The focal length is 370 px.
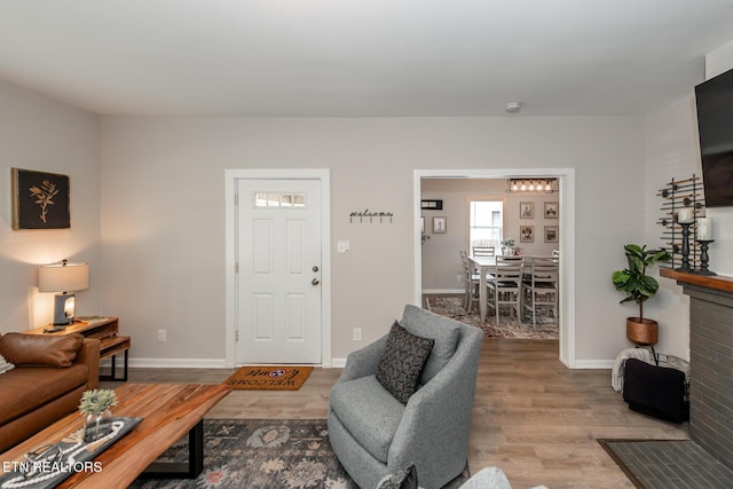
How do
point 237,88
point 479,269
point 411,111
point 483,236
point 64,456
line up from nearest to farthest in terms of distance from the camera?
1. point 64,456
2. point 237,88
3. point 411,111
4. point 479,269
5. point 483,236

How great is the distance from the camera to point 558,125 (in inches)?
145

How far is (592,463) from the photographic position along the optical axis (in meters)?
2.24

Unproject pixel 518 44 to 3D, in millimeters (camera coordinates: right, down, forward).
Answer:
(911, -1203, 2248)

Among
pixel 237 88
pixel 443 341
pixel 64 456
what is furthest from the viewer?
pixel 237 88

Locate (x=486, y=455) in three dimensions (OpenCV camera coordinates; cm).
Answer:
(74, 130, 231)

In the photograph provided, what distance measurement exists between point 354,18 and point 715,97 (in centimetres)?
216

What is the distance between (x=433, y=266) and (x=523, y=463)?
5.90m

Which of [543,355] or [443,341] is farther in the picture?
[543,355]

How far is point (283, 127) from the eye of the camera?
3.73 metres

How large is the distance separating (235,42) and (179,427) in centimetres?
213

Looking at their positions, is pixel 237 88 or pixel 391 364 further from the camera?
pixel 237 88

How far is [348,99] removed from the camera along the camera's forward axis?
318 cm

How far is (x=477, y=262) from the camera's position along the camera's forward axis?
228 inches

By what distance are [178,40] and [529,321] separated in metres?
5.44

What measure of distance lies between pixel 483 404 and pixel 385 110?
268cm

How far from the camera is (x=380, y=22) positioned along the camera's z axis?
2010mm

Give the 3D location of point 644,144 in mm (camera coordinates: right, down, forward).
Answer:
(2707, -971, 3650)

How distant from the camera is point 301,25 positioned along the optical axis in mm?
2045

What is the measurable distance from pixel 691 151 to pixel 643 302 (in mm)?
1416

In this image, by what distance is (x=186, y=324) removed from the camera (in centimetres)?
380

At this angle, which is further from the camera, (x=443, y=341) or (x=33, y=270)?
(x=33, y=270)

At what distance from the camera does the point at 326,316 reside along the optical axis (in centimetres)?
377
